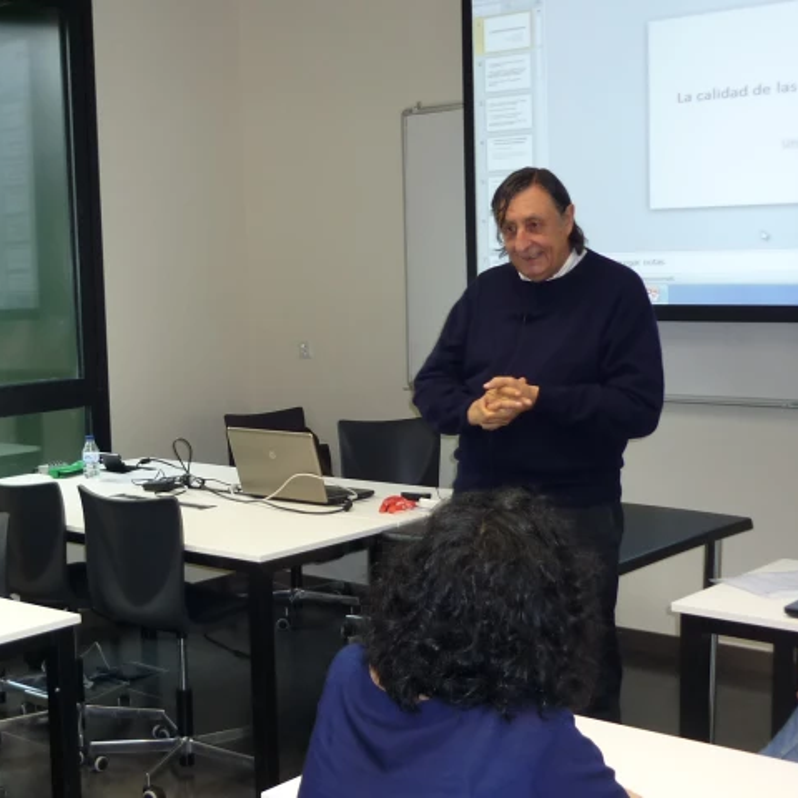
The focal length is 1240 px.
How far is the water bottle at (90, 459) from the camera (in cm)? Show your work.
Edges: (89, 434), (93, 478)
Physical size ≈ 18.5 cm
Size in pixels = √((93 - 89)² + (478 - 434)²) = 44 px
Depth = focal length · physical size / size in pixels = 1240 · 18.5 / 44 = 521.4 cm
